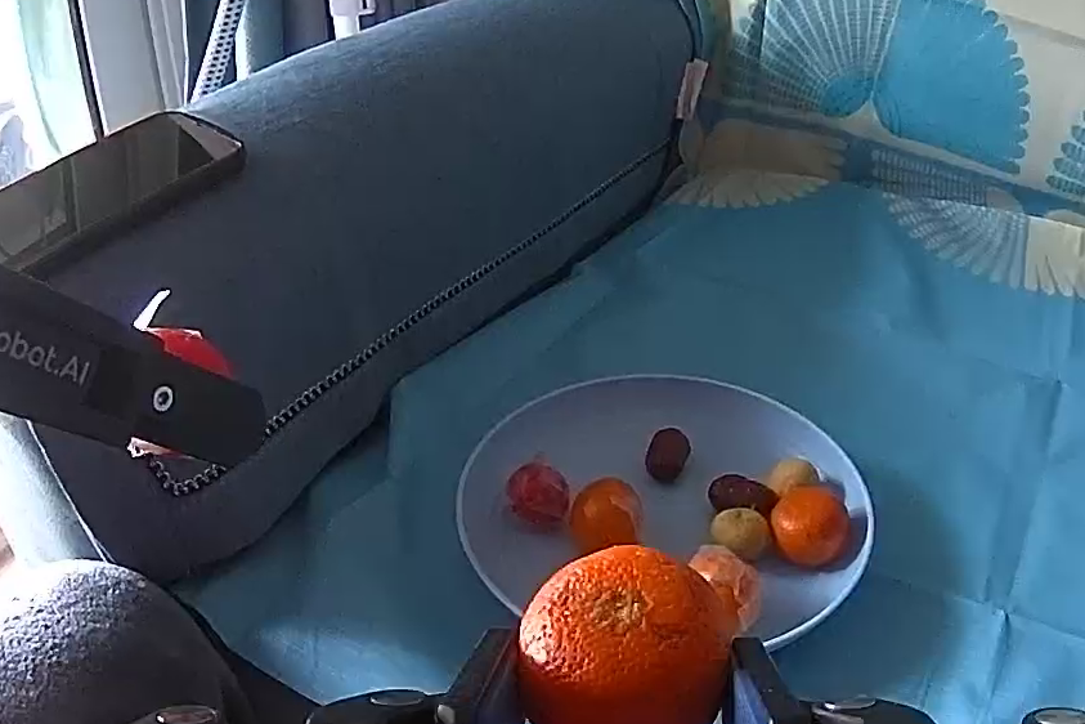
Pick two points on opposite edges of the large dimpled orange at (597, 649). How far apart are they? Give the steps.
Physical size ≈ 2.8 cm
Edge pixels: (521, 624), (723, 691)
Size in the image = √((723 − 521)² + (691 − 624)²) = 213 px
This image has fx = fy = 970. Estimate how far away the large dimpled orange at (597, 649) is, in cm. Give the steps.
Distance from the camera = focal length × physical size ÷ size in the image = 970 × 2.8 ÷ 213 = 12.8 cm
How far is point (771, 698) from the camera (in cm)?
10.7
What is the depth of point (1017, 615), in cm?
43.0
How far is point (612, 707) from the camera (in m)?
0.118
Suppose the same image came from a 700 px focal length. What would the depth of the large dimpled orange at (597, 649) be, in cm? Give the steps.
Distance from the camera = focal length × physical size ÷ size in the image = 700 × 2.8 ÷ 213 = 9.2 cm
